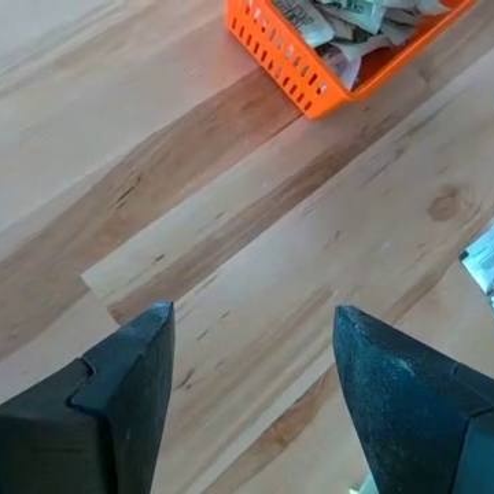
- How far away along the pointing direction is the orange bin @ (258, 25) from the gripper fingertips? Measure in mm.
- Around 196 mm to go.
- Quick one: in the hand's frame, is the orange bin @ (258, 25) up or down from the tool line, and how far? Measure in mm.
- Move the gripper 92 mm up.
